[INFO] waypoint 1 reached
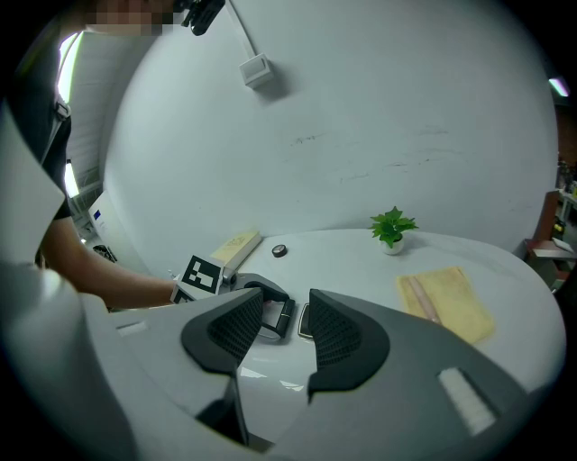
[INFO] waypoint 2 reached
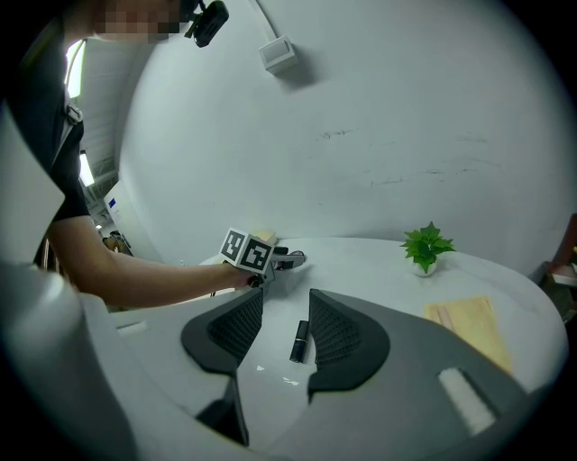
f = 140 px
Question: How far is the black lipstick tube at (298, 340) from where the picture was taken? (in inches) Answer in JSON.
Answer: {"estimate_in": 7.5}

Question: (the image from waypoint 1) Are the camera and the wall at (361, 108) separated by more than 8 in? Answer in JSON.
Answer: {"estimate": true}

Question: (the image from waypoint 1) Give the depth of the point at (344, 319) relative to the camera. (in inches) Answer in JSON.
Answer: {"estimate_in": 2.4}

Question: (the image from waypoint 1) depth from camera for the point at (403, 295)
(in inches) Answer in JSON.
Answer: {"estimate_in": 7.5}

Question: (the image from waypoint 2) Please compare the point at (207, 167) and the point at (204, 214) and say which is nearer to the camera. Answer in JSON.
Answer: {"estimate": "point at (207, 167)"}

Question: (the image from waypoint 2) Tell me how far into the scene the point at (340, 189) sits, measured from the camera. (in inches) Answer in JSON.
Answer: {"estimate_in": 14.8}

